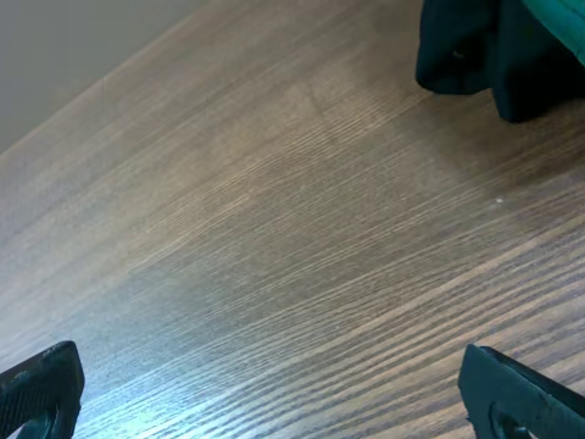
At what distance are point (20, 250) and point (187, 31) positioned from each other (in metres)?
0.333

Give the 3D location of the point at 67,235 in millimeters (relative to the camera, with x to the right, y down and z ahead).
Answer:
(-220, 16, 379)

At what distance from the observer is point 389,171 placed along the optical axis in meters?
0.250

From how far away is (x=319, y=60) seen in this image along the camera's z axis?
345mm

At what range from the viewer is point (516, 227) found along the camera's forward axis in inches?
7.82

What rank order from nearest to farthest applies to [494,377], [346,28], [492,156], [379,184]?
[494,377] → [492,156] → [379,184] → [346,28]

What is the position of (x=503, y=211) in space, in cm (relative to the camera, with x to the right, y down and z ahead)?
(10.9, -0.4, 20.5)

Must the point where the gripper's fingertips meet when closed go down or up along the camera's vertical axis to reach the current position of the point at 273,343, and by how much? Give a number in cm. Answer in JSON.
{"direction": "down", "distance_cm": 3.5}

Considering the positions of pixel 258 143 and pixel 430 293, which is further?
pixel 258 143

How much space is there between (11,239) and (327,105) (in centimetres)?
37.7

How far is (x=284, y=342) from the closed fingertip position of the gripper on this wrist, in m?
0.130

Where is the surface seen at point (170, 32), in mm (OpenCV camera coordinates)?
(-167, -256, 531)

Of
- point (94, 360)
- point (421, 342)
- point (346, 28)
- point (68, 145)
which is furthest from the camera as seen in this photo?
point (68, 145)

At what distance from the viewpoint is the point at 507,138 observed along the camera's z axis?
0.226 metres

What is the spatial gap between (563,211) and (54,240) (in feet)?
1.370

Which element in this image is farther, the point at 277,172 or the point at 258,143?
the point at 258,143

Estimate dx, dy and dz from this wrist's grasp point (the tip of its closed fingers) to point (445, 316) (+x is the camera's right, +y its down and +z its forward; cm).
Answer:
(7.7, 1.2, 9.7)

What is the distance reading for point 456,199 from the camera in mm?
220

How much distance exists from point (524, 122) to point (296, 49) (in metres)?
0.218

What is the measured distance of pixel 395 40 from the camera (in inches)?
12.35

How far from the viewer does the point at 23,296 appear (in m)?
0.359

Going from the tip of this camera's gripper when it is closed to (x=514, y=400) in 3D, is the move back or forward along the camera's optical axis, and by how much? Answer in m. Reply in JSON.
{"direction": "back", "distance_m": 0.018}

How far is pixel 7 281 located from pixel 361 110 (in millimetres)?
379

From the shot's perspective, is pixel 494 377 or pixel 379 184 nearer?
pixel 494 377

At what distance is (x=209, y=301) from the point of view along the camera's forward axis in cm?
26.0

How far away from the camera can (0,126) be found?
0.558m
